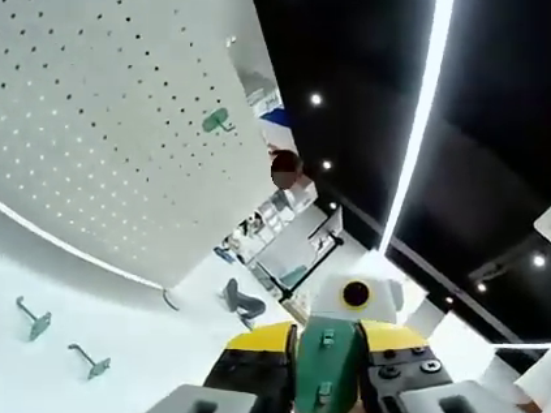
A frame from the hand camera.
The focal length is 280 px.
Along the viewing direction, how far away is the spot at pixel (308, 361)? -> 9.5 cm
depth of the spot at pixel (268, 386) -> 6.7 cm
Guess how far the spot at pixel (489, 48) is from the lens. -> 128.3 cm
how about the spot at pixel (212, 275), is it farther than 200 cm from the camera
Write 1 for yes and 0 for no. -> 0
